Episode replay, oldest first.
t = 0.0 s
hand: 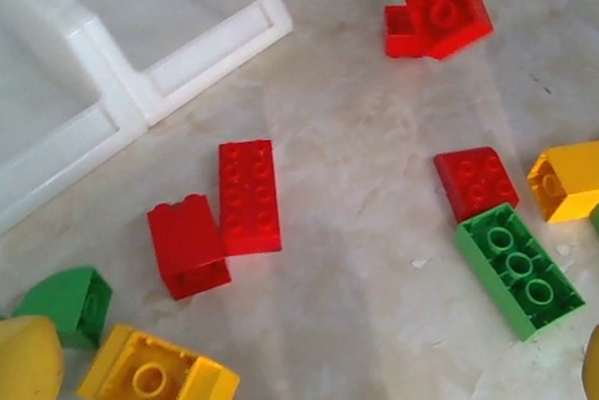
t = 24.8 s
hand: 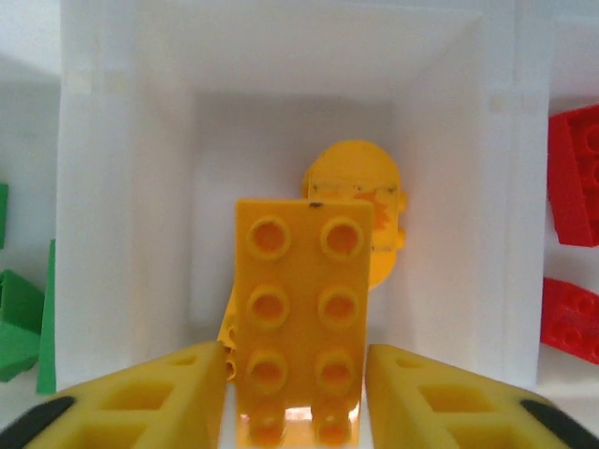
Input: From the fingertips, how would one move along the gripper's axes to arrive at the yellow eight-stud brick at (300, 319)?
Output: right 0.1 cm; up 1.5 cm; back 0.2 cm
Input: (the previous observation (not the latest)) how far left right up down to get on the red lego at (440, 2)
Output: right 6.0 cm; up 2.5 cm
